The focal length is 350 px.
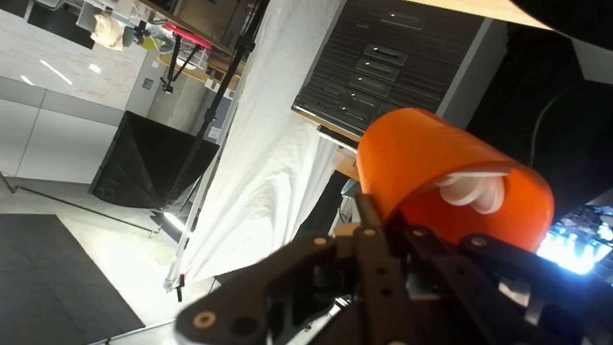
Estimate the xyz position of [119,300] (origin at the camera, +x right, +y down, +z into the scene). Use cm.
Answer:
(-186.7, 124.6, 348.8)

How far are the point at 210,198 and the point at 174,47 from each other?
3.985 feet

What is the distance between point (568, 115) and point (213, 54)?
6.977ft

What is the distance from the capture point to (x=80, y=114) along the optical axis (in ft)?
14.730

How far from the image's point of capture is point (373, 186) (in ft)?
0.540

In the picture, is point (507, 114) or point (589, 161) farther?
point (507, 114)

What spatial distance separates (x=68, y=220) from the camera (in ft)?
13.897

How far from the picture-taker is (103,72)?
443.7 centimetres

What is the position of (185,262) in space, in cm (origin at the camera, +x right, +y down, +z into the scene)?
(-74.4, 53.5, 213.2)

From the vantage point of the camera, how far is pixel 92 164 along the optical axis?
483.6cm

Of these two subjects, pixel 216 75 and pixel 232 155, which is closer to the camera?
pixel 232 155

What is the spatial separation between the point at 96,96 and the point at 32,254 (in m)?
2.067

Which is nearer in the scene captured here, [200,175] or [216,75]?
[200,175]

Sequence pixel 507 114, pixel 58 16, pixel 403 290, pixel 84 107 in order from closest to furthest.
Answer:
1. pixel 403 290
2. pixel 507 114
3. pixel 58 16
4. pixel 84 107

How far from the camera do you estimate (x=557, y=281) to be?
10.0cm

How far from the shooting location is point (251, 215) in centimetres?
234.5

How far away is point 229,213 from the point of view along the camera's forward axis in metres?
2.201

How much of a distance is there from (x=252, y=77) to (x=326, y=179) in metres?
1.104

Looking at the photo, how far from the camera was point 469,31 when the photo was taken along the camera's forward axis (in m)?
1.372

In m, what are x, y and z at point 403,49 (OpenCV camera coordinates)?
(0.410, -0.536, 1.505)

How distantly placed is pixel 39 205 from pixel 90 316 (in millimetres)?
1879

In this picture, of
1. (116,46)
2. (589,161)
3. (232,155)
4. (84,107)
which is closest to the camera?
(589,161)

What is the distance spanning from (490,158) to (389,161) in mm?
42
